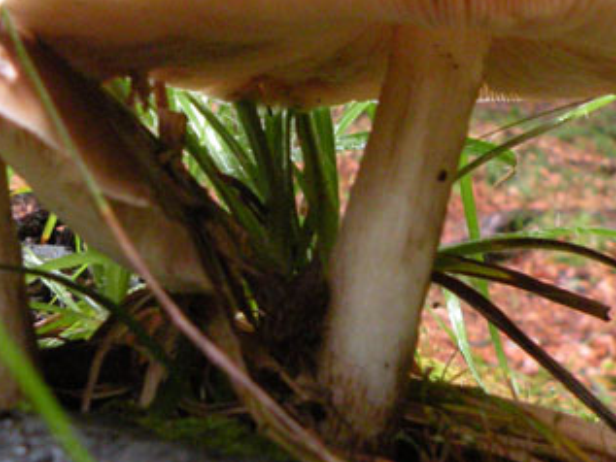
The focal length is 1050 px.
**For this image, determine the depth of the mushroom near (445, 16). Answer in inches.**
4.5 inches

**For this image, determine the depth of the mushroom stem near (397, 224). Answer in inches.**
5.0 inches

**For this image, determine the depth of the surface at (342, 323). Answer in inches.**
5.0 inches

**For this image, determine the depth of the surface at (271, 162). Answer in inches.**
5.8 inches

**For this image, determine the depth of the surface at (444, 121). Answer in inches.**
5.1 inches

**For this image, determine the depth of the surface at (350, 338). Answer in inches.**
4.9 inches

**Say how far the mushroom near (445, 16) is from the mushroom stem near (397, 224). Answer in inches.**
1.1 inches

